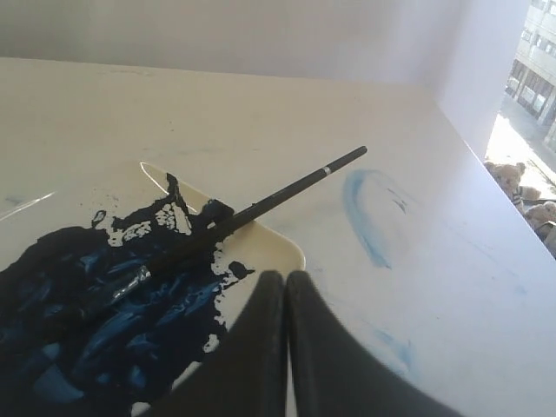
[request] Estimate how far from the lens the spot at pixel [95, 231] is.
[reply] I'd estimate 36.6 cm.
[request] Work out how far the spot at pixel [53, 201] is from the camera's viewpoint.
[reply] Somewhere near 39.7 cm.
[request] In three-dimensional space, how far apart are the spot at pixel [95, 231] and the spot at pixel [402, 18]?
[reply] Roughly 58.8 cm.
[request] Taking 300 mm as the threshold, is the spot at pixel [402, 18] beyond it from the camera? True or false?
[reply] True.
